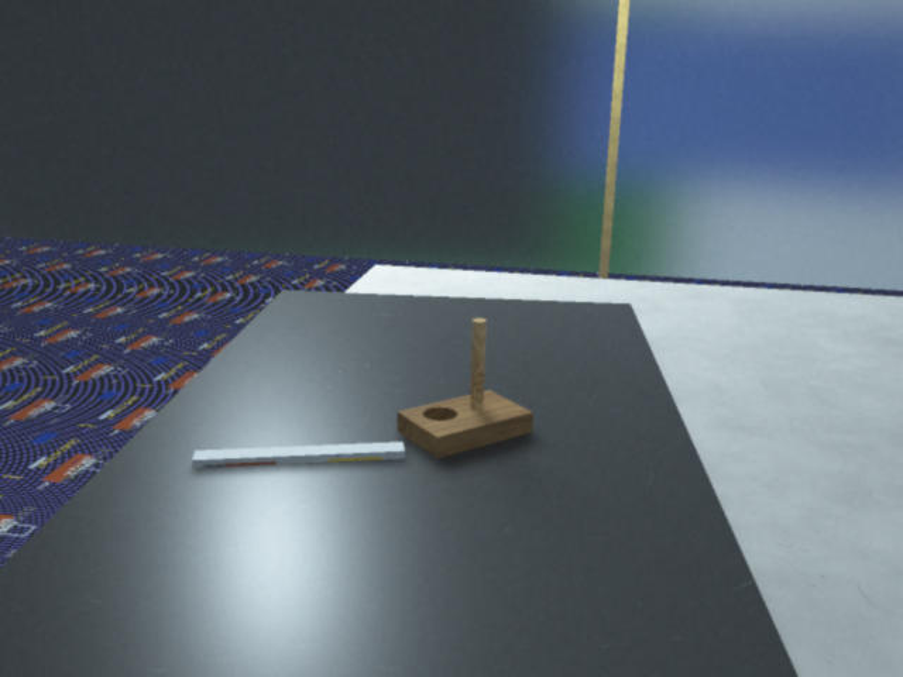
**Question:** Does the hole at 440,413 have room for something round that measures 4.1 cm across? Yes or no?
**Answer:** no

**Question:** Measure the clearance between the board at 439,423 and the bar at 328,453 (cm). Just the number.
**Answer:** 1.1

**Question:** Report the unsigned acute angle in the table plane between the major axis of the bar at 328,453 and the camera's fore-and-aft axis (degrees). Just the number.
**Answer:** 81

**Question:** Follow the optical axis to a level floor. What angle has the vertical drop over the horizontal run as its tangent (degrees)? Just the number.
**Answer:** 18

